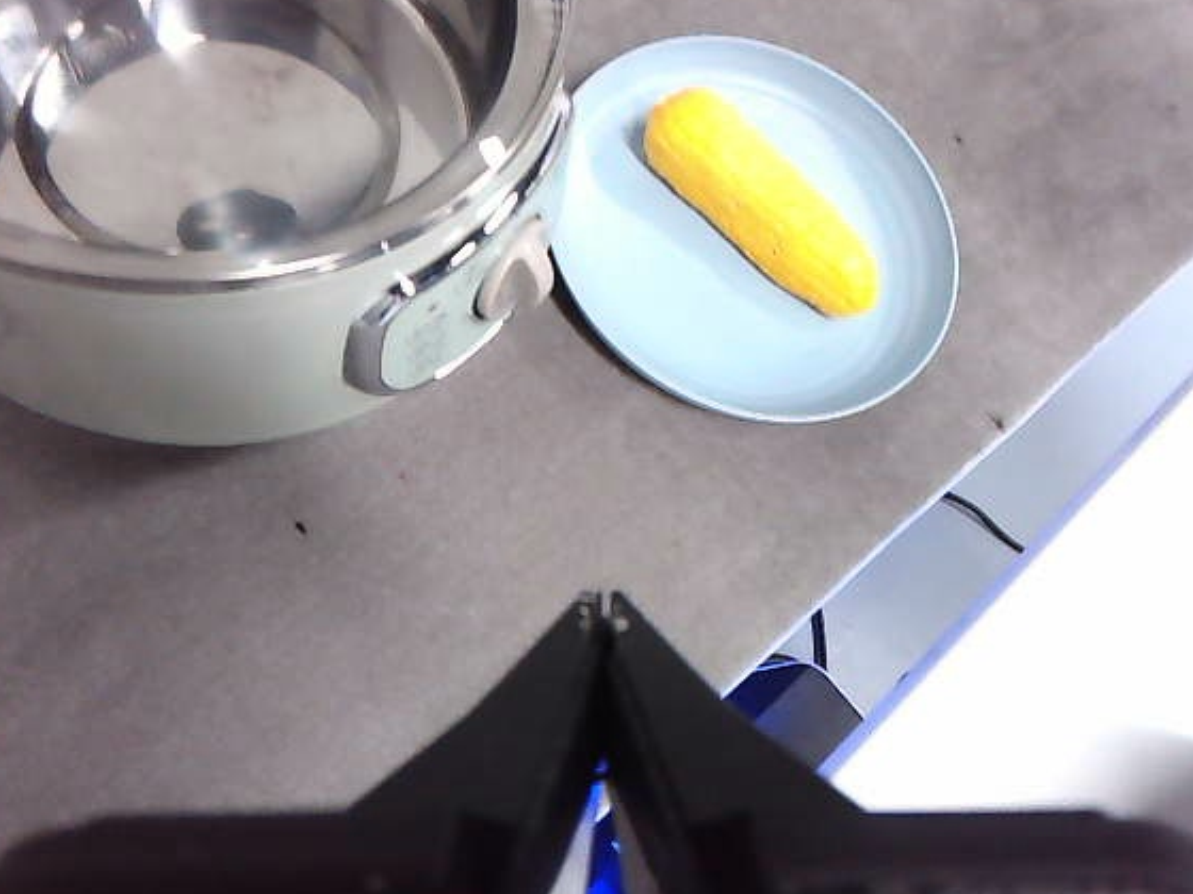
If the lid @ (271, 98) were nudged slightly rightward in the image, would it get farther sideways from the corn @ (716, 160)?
no

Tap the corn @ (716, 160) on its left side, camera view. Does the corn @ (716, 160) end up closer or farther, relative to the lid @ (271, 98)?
farther

